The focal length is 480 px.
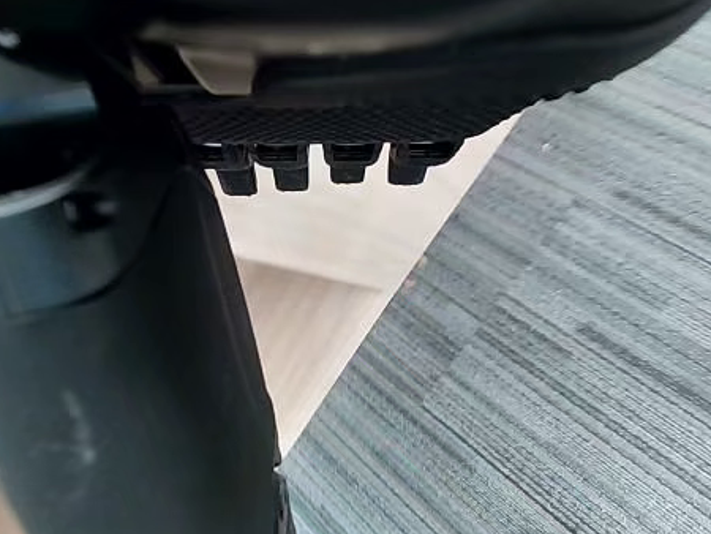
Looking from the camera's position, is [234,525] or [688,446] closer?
[234,525]

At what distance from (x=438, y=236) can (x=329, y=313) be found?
0.180 meters

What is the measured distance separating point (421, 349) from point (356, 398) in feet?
0.397

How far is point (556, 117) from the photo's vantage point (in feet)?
1.968

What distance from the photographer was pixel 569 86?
0.215 ft

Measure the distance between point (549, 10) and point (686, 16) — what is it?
2.0cm

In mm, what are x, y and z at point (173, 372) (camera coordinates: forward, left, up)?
(59, 23, -13)

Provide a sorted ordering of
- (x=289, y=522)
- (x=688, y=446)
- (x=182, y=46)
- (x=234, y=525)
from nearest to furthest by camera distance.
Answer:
(x=182, y=46) → (x=234, y=525) → (x=289, y=522) → (x=688, y=446)

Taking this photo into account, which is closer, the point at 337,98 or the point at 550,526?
the point at 337,98

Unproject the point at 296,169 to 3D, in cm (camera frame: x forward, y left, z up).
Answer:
(12.5, 1.6, 2.5)

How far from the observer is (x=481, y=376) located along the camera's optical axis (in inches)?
23.68

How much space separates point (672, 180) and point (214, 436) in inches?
23.87

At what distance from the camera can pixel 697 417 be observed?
0.500 meters

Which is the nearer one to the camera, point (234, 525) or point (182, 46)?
point (182, 46)

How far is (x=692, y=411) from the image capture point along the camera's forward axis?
50.2cm

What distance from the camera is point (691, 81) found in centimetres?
54.2

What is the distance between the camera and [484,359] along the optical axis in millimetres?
602

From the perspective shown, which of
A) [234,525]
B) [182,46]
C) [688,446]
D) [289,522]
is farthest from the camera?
[688,446]

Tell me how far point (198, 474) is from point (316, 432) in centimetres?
66.9

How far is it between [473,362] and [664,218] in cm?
26.3

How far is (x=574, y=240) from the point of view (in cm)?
57.4

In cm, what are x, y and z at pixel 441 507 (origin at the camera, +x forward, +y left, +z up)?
(60.3, -11.0, -30.8)

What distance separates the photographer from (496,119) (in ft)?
0.248
